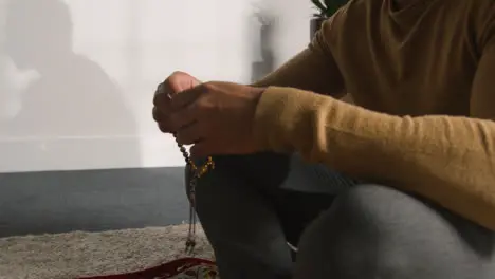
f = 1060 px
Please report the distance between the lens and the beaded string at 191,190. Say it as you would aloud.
four feet
